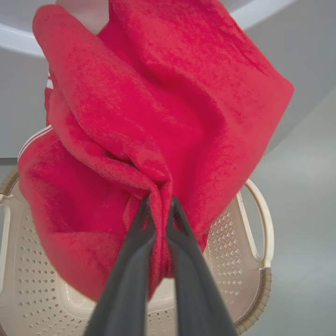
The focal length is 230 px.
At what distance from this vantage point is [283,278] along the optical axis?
1.178 feet

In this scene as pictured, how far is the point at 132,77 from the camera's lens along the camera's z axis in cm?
13.3

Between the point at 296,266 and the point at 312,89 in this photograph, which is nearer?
the point at 312,89

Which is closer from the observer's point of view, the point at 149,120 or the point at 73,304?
the point at 149,120

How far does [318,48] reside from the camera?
0.237 metres

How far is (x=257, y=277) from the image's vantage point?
0.696 ft

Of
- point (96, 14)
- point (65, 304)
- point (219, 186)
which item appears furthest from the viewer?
point (65, 304)

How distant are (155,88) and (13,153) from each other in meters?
0.313

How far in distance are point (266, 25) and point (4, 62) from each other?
24.7cm

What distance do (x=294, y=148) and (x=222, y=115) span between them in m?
0.432

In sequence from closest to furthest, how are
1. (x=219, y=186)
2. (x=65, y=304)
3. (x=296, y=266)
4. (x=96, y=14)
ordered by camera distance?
(x=219, y=186) < (x=96, y=14) < (x=65, y=304) < (x=296, y=266)

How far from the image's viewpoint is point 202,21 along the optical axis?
148 millimetres

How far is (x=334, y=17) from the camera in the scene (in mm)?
208

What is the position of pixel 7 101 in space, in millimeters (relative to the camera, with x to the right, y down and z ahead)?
(-181, -75, 256)

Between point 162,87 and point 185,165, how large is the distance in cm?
5.1

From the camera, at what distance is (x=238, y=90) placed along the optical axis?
14.0 centimetres

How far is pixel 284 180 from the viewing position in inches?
17.67

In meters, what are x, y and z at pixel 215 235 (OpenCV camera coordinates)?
(0.063, 0.091, 0.300)

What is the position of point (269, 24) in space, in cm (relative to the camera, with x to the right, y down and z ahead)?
(9.1, -12.9, 20.9)

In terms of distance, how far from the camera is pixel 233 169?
0.122m

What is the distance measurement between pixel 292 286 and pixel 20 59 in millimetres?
469

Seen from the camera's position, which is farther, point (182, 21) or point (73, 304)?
point (73, 304)

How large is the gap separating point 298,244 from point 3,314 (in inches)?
16.75
